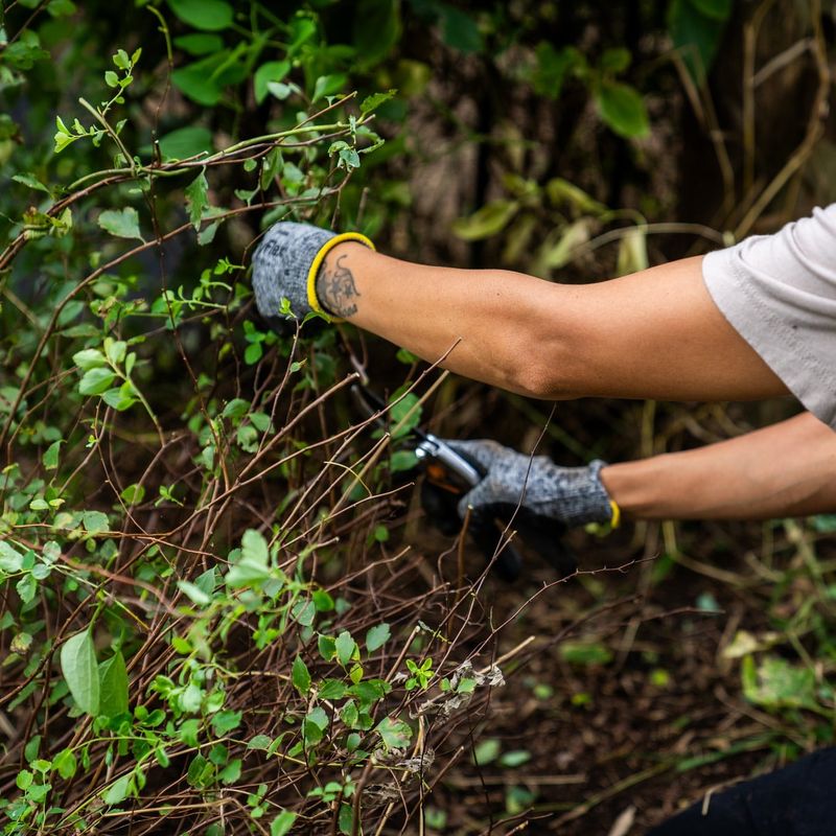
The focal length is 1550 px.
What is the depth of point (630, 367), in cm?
100.9
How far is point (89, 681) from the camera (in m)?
0.840
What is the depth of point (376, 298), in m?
1.070
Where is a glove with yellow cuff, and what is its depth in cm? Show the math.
Location: (535, 488)
Edge pixels: (445, 442), (619, 509)
Span in pixels = √((619 - 445)² + (509 - 442)²) = 186 px
True span ≈ 15.7 cm
Depth = focal length · true span / span in pixels = 1550 · 15.7 / 186 = 130.8 cm
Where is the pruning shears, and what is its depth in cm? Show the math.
Location: (460, 483)
Edge pixels: (351, 389), (562, 575)
Span in pixels = √((562 - 351)² + (575 - 389)²) = 281 px
True span ≈ 23.6 cm
Depth = focal length · true span / span in pixels = 1550 · 23.6 / 281 = 130.2 cm
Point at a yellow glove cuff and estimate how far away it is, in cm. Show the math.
Location: (319, 263)
Edge pixels: (310, 308), (347, 232)
Span in pixels = √((347 - 310)² + (308 - 232)²) = 85 px
True span ≈ 6.0 cm
Depth = focal length · true span / span in pixels = 1550 · 6.0 / 85 = 109.4 cm
